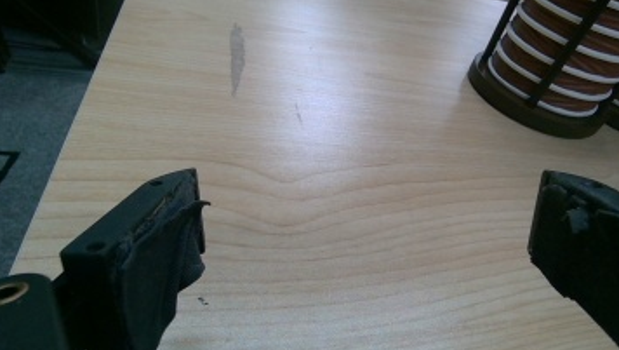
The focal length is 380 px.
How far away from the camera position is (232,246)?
0.144 meters

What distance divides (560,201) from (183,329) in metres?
0.113

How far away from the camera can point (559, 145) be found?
25.1 centimetres

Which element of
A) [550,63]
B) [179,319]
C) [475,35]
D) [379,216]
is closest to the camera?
[179,319]

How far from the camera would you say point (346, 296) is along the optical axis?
0.137m

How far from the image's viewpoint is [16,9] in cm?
114.0

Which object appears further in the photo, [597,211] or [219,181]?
[219,181]

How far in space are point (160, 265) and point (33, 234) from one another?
0.282 feet

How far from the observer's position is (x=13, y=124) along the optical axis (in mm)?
1040

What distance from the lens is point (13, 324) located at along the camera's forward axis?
0.174ft

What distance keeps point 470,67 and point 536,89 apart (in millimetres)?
64

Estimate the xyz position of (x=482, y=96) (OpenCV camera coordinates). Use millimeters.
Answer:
(130, -59, 277)

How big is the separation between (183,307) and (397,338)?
0.240 feet

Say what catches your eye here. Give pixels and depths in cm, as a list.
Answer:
- holder bases (529,103): 25.5 cm

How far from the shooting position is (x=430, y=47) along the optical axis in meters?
0.327

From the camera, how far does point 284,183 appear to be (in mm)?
173

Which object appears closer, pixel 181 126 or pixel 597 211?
pixel 597 211

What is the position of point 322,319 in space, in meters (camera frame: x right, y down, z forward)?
(0.005, 0.050, 0.130)
